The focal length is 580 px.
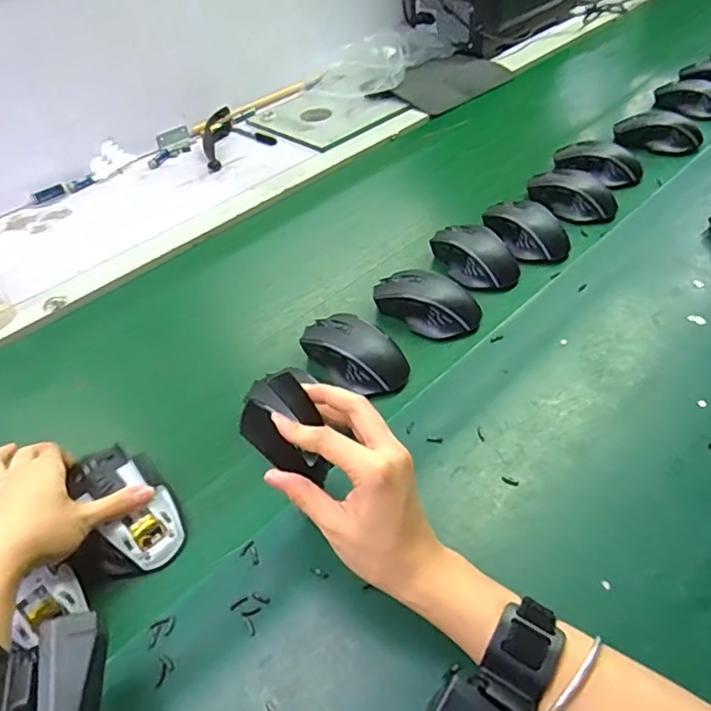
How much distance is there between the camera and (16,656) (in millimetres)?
311

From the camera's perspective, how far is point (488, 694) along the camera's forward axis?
0.32 metres

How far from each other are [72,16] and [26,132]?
0.17m

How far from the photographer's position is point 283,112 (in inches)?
40.02

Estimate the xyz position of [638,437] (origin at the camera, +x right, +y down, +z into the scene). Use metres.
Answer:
(0.237, 0.069, 0.482)

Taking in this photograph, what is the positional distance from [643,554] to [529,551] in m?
0.08

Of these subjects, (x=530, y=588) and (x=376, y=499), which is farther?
(x=530, y=588)

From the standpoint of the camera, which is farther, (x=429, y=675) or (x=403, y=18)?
(x=403, y=18)

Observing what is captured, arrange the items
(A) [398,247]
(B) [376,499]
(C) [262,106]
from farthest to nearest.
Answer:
(C) [262,106], (A) [398,247], (B) [376,499]

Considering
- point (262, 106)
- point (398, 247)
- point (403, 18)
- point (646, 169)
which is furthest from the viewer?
point (403, 18)

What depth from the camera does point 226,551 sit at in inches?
17.34

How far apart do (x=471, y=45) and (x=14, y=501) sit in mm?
1107

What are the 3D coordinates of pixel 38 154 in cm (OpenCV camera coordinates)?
(-46.5, -29.5, 84.5)

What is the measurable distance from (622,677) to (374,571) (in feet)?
0.48

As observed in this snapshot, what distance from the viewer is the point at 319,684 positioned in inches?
14.44

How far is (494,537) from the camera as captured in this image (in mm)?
427

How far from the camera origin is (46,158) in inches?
33.61

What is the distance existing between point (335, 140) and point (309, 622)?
2.465 ft

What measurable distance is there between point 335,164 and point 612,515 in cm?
64.8

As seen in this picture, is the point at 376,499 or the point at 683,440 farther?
the point at 683,440

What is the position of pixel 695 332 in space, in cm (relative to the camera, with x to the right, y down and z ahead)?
(33.3, -2.2, 56.3)

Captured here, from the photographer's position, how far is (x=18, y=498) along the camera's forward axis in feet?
1.23

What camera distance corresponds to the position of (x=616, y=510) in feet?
1.45
